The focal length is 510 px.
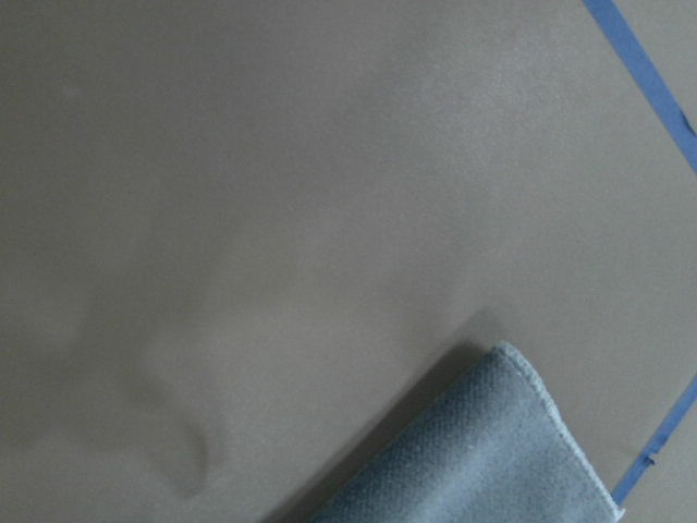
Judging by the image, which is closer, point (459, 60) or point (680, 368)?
point (459, 60)

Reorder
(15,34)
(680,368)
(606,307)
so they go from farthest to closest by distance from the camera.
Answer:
(680,368) → (606,307) → (15,34)

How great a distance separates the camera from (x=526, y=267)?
7.53 inches

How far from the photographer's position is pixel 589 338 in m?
0.21

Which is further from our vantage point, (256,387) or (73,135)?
(256,387)

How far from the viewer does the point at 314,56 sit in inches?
5.93

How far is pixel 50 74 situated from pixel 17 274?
0.05 metres

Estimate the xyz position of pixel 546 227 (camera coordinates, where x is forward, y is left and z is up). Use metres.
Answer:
(0.191, -0.075, 0.014)

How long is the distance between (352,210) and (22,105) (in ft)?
0.31

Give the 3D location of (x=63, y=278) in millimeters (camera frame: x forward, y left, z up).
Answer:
(139, 78, -4)

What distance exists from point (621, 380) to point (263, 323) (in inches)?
6.31

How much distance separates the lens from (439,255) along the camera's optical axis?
178mm

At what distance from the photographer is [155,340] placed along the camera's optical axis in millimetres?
150

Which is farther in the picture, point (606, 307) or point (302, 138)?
point (606, 307)

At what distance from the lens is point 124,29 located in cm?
13.3

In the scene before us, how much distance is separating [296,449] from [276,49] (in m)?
0.13

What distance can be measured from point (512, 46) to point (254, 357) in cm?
13.6

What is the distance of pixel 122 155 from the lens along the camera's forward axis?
13.8cm

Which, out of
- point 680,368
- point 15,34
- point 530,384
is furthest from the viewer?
point 680,368

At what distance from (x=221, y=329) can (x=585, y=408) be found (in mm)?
157

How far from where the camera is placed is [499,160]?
179mm

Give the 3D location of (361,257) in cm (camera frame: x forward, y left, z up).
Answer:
(16.8, -0.4, 0.2)

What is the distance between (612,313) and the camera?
8.27 inches
